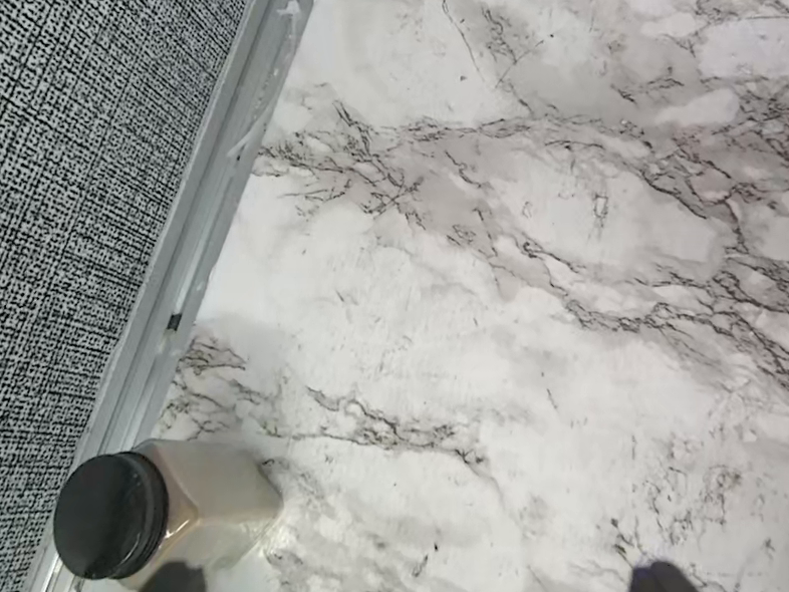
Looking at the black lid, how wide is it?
~4.2 centimetres
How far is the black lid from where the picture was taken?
~24.8 centimetres
